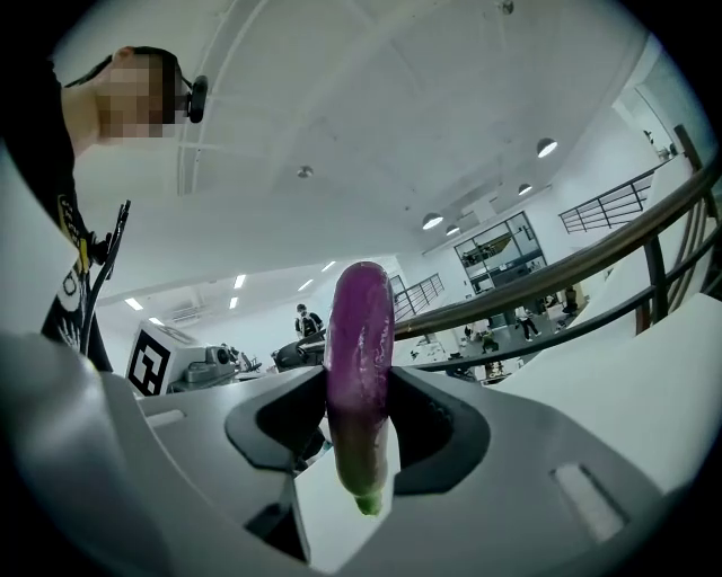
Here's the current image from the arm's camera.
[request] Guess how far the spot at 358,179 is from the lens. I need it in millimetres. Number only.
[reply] 3104
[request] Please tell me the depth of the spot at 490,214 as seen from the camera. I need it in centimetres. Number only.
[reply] 482.1
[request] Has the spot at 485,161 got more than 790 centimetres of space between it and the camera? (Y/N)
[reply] N.
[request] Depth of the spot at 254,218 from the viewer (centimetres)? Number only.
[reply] 239.9
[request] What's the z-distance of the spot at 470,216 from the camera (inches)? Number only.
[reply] 221.1
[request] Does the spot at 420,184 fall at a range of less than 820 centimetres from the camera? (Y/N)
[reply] Y.
